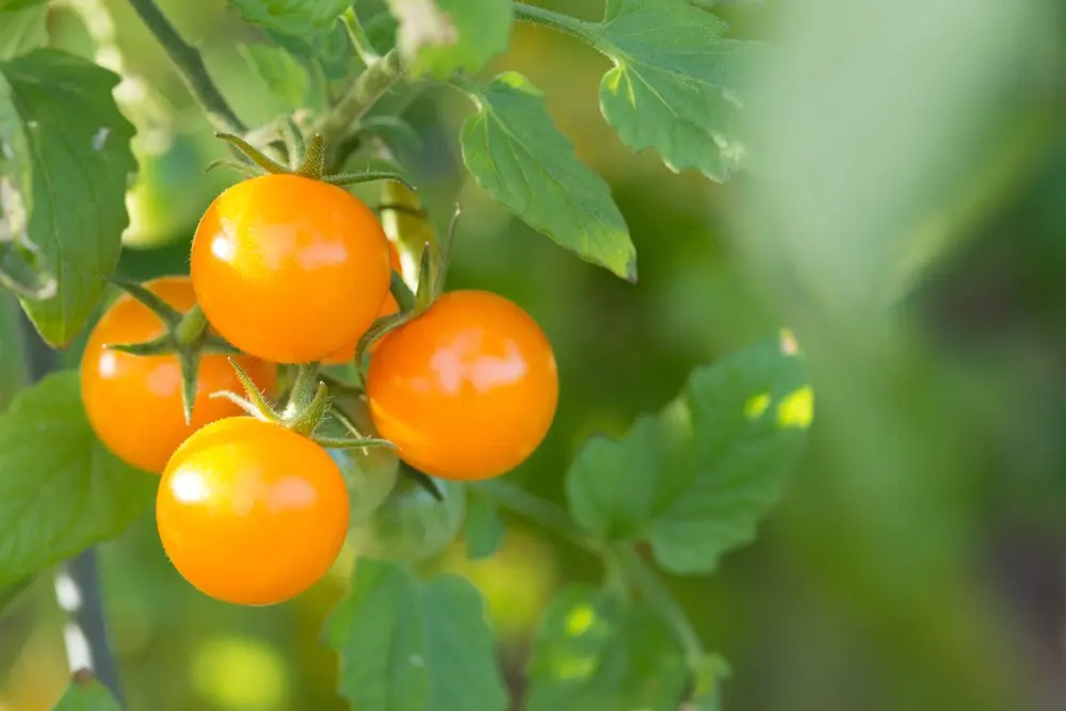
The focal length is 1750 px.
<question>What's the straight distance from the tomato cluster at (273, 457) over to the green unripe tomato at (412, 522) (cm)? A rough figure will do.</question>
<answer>7</answer>
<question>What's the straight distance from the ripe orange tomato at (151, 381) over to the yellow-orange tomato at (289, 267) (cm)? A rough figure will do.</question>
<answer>4</answer>
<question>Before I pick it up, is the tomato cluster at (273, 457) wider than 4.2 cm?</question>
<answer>yes</answer>
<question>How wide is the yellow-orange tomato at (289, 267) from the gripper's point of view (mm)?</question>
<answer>27</answer>
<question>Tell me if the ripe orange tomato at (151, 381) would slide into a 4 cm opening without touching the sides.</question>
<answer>yes</answer>
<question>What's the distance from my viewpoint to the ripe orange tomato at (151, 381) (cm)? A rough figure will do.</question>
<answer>26</answer>
